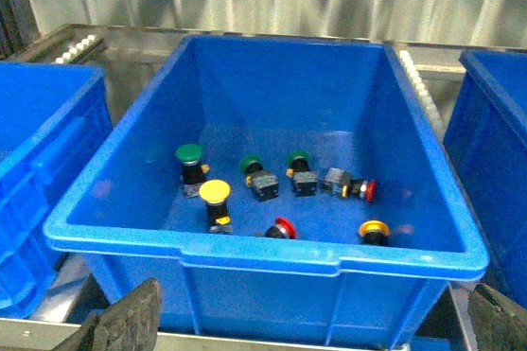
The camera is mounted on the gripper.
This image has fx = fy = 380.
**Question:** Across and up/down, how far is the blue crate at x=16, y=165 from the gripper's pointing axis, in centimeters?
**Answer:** The sideways and vertical offset from the gripper's axis to the blue crate at x=16, y=165 is 27.0 cm to the left and 7.7 cm down.

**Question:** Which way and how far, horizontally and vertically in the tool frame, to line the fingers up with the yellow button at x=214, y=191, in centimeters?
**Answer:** To line the gripper up with the yellow button at x=214, y=191 in its own frame, it should move 9.7 cm to the left and 16.9 cm down.

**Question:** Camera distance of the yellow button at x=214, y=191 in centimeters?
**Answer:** The z-distance from the camera to the yellow button at x=214, y=191 is 52.5 cm.

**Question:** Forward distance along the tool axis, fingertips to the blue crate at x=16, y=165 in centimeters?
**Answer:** The approach-axis offset between the TCP and the blue crate at x=16, y=165 is 27.0 cm.

